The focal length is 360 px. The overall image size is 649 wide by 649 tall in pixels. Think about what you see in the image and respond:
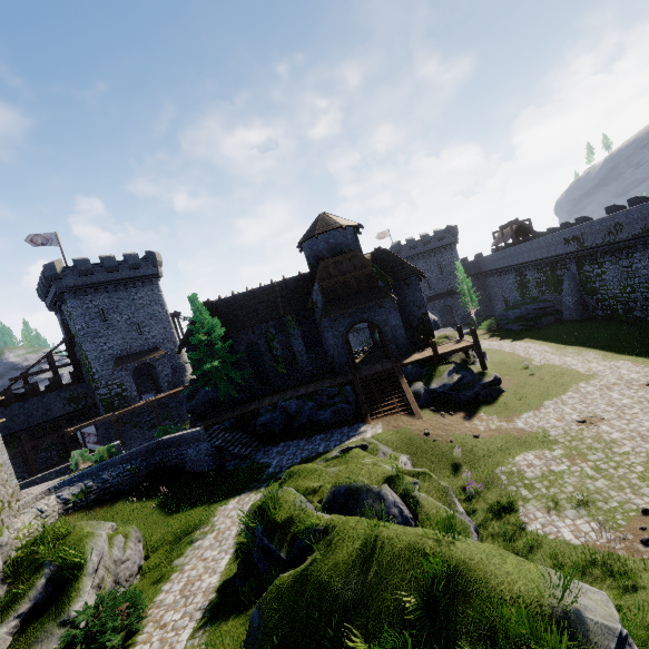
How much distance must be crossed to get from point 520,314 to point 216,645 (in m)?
46.7

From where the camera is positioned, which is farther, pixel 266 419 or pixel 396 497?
pixel 266 419

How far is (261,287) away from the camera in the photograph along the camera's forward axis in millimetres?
32597

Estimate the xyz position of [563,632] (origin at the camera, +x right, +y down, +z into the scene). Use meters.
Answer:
(3.91, 5.02, 5.74)

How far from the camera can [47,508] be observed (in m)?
19.2

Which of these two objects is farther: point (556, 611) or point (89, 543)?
point (89, 543)

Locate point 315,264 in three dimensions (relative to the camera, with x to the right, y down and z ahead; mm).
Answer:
(-757, -5402, 31897)

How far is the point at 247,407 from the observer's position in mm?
27107

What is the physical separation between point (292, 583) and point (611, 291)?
135ft

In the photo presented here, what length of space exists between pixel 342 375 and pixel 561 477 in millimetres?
16083

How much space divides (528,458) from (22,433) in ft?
147

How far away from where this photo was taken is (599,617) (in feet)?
19.6

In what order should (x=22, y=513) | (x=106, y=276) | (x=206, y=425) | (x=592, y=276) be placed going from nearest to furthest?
(x=22, y=513) → (x=206, y=425) → (x=592, y=276) → (x=106, y=276)

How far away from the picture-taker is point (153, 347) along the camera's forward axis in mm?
44066

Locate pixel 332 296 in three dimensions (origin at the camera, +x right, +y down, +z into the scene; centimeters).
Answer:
(65, -219, 2787)

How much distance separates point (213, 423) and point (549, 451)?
20.6m

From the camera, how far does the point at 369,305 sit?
91.3 ft

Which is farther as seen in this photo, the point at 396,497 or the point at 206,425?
the point at 206,425

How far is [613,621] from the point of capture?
5.88 m

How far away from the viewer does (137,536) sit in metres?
14.2

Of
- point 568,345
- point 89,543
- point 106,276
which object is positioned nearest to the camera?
point 89,543

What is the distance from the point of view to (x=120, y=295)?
42748 millimetres

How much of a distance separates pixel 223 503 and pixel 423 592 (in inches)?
494
